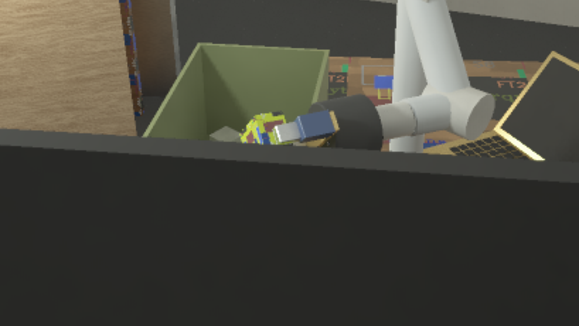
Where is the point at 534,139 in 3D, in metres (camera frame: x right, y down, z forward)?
(0.456, -0.048, 1.434)

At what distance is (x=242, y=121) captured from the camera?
1464 millimetres

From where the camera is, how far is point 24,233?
48.8cm

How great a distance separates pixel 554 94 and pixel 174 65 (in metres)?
1.67

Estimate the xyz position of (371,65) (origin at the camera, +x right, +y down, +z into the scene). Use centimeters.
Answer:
(19.6, -24.0, 175.6)

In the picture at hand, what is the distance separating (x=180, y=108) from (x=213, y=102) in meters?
0.18

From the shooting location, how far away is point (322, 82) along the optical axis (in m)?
1.26

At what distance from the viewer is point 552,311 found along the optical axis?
47.7 cm

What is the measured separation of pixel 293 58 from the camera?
4.462 ft

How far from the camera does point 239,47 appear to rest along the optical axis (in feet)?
4.47

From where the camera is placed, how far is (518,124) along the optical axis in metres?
1.47

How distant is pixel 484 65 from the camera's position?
175.2 centimetres

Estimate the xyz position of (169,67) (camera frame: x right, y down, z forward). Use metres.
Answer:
(-0.488, -0.390, 2.776)

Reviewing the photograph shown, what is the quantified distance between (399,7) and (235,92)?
20.64 inches

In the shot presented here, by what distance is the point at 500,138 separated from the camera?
58.24 inches

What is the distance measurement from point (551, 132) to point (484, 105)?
0.54 meters
